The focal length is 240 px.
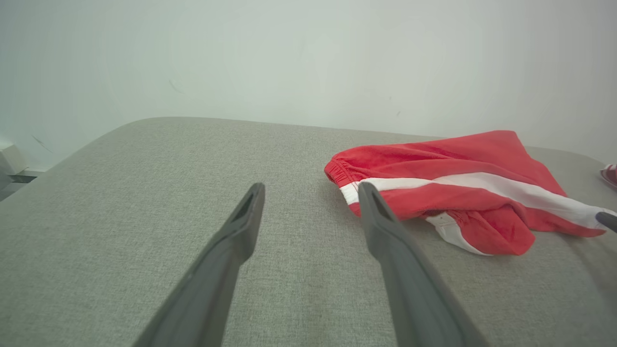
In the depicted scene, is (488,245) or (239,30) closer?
(488,245)

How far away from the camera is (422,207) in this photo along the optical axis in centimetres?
20.3

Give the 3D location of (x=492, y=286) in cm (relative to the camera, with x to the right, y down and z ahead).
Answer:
(16.8, 9.5, 20.6)

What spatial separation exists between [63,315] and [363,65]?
640 mm

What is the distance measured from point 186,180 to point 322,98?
0.43 metres

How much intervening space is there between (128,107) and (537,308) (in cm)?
88.7

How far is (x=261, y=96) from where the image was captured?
1.988 feet

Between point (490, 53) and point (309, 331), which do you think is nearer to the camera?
point (309, 331)

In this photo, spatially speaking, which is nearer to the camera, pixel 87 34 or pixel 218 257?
pixel 218 257

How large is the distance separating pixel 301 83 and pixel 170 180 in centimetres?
41.7

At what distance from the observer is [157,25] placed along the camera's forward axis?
1.705 ft

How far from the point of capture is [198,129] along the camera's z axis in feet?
1.38

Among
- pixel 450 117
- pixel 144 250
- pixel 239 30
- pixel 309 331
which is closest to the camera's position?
pixel 309 331

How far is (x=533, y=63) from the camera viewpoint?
546 millimetres

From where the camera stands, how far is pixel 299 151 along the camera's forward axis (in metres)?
0.36

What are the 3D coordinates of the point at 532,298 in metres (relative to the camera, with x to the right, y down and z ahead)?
(0.204, 0.105, 0.200)

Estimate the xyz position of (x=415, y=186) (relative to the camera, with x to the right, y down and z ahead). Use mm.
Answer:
(101, 3, 220)

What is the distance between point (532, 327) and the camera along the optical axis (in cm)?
18.2

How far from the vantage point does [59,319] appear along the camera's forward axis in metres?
0.16

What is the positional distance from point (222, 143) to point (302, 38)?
33.5 centimetres

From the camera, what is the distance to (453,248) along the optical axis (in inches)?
9.18

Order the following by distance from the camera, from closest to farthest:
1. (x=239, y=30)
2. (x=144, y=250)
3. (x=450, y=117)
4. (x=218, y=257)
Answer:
(x=218, y=257)
(x=144, y=250)
(x=239, y=30)
(x=450, y=117)

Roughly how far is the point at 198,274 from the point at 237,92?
0.62 metres
